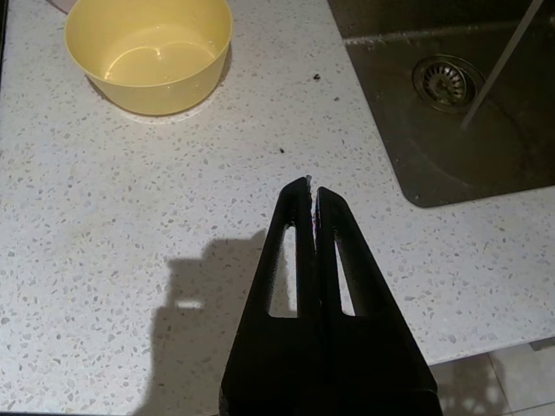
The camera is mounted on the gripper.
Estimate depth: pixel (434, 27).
Close to 66.8 centimetres.
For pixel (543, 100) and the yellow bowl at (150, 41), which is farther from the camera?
Pixel (543, 100) lies farther out.
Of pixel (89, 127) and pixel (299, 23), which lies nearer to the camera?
Pixel (89, 127), it seems.
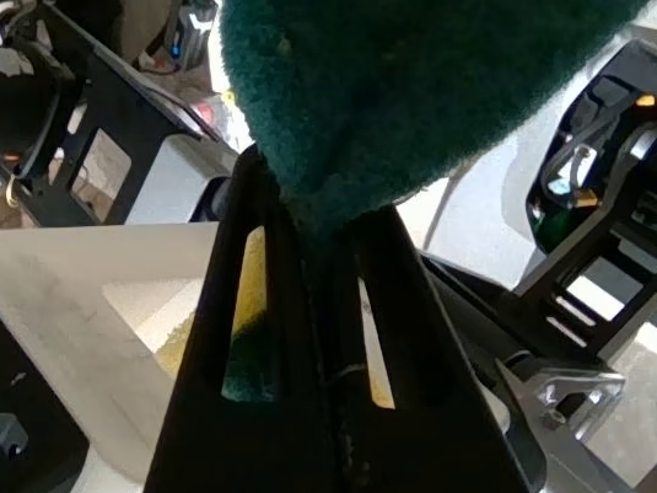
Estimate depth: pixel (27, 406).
Close to 25.1 centimetres.
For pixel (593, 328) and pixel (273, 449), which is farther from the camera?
Pixel (593, 328) lies farther out.
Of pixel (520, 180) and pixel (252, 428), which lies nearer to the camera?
Pixel (252, 428), it seems.
